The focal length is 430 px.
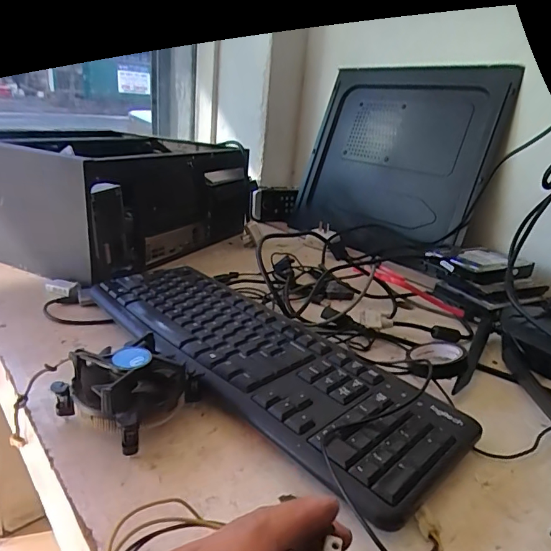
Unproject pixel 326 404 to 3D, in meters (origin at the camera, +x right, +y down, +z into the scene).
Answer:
(0.043, 0.107, 0.361)

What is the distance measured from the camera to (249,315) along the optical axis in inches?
19.08

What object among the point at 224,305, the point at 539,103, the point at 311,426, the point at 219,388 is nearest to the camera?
the point at 311,426

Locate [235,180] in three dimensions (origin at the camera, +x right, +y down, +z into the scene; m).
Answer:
(-0.069, -0.164, 0.749)

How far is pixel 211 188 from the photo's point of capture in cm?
70.8

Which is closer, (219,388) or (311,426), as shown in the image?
(311,426)

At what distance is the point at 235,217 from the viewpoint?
0.841 metres

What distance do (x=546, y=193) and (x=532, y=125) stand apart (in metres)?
0.118

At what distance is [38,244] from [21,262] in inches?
2.23

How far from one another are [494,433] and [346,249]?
460 millimetres

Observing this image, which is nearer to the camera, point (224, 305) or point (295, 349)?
point (295, 349)

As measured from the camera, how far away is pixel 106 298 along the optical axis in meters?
0.508

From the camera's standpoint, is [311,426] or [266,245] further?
[266,245]

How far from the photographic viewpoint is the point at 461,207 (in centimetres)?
69.5

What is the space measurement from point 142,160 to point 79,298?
201 millimetres

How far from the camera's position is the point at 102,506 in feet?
0.944

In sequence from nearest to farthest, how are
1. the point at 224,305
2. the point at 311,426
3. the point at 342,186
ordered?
the point at 311,426, the point at 224,305, the point at 342,186

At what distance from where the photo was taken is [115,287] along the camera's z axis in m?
0.516

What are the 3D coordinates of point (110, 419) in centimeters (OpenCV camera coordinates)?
(-12.1, 10.6, 31.8)

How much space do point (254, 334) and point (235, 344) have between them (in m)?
0.027

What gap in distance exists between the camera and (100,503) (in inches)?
11.37

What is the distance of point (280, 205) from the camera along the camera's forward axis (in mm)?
925

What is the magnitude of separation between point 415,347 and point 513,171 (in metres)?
0.311
